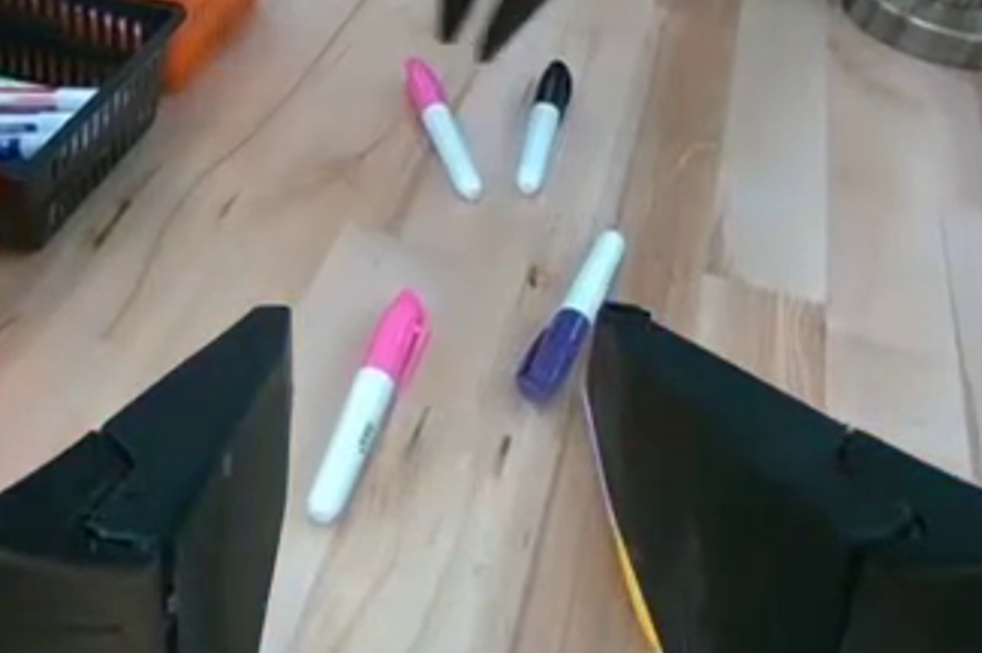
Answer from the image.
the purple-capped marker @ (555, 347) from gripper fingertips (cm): 21
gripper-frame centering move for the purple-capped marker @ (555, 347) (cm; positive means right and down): [5, 10]
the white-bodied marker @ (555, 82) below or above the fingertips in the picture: above
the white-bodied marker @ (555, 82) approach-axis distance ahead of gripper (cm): 32
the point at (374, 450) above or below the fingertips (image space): below
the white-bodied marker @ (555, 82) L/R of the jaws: right
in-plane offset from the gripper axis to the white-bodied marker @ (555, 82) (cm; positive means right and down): [7, 5]
